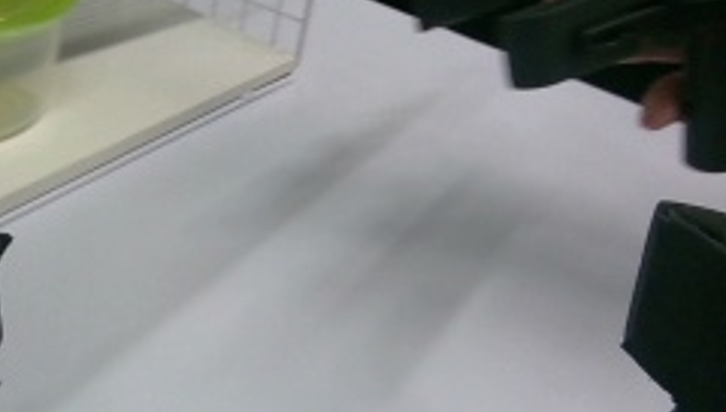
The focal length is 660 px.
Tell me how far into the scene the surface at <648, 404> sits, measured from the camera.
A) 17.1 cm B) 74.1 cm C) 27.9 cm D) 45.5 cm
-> C
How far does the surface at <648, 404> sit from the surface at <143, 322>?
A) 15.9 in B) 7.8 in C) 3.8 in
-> B
